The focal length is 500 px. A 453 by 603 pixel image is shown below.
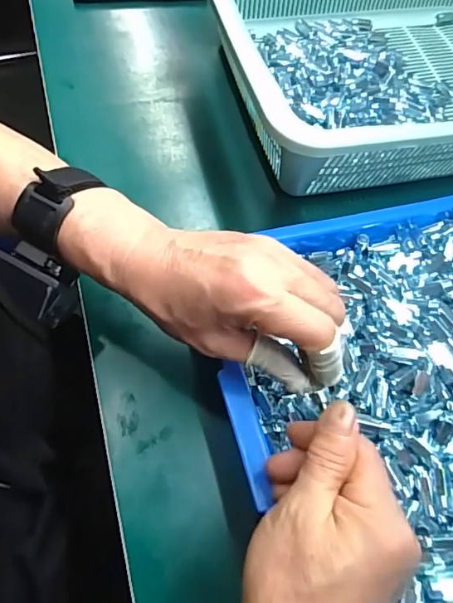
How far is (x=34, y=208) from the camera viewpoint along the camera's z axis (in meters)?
0.299

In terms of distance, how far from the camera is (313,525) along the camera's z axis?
9.84 inches

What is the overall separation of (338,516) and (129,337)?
0.670 ft

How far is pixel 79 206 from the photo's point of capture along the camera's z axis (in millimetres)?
300

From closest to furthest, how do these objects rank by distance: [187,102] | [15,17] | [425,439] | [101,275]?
1. [101,275]
2. [425,439]
3. [187,102]
4. [15,17]

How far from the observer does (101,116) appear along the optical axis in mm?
481

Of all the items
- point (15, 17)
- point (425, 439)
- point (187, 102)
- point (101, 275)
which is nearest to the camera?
point (101, 275)

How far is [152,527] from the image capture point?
34.7 centimetres

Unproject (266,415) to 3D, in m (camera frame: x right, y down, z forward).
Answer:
(0.028, 0.074, 0.360)

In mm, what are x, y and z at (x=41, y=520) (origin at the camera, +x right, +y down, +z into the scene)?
(-152, 172, 432)

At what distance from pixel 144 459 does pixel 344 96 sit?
1.243ft

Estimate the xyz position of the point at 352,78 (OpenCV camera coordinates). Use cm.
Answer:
(13.0, -23.7, 48.6)

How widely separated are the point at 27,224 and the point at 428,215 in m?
0.330

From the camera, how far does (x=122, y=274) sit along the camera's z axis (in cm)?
29.3

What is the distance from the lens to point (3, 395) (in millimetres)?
458

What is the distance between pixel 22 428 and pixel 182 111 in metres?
0.338

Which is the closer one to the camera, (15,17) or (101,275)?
(101,275)

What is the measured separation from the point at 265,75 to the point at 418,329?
22.9 cm

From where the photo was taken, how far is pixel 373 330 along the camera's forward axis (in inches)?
15.00

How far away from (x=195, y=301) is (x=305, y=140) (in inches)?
6.19

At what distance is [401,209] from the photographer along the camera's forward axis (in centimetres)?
42.1

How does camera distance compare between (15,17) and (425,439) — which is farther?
(15,17)
